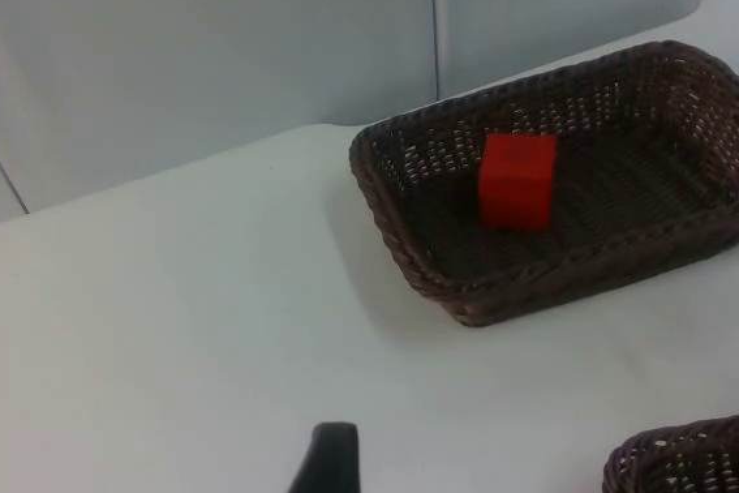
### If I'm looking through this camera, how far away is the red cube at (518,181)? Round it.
I'd say 22 in.

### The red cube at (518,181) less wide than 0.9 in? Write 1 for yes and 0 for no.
0

